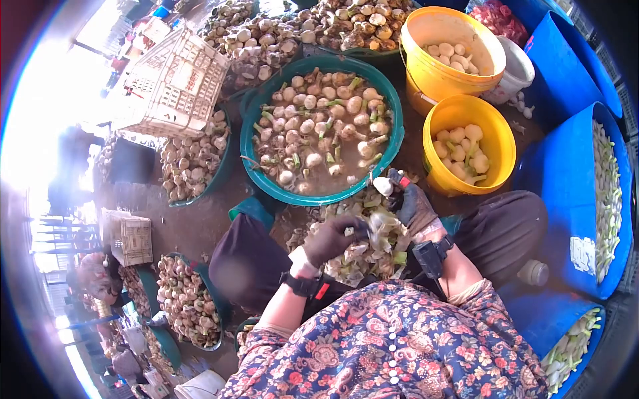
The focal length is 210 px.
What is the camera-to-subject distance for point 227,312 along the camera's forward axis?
2.839ft

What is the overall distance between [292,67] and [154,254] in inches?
61.87

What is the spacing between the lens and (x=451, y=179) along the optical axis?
426 mm

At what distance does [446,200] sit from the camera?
2.211 feet

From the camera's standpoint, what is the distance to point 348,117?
2.064 ft

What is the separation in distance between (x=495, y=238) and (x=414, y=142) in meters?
0.487

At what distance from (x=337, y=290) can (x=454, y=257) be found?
0.258m

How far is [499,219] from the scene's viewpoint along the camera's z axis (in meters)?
0.305

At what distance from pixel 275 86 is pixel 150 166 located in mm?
1299

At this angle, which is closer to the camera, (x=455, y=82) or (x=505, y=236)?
(x=505, y=236)

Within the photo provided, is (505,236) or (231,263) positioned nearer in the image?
(505,236)

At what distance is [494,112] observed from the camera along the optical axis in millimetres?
398

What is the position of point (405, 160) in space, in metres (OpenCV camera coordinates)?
(0.259, -0.162, 0.702)

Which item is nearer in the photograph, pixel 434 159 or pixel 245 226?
pixel 434 159

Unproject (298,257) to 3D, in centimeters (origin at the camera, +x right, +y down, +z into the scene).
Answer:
(-6.5, 9.6, 36.6)

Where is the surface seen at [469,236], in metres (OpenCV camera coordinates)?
(0.277, 0.064, 0.352)

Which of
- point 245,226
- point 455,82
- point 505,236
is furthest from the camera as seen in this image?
point 245,226

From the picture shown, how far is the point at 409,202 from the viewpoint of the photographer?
367 millimetres

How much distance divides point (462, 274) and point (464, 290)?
0.031 metres

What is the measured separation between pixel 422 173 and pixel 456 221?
27.6 centimetres

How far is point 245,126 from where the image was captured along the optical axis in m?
0.666

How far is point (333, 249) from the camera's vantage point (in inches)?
14.35

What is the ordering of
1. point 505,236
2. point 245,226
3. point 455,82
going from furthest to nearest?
point 245,226 → point 455,82 → point 505,236
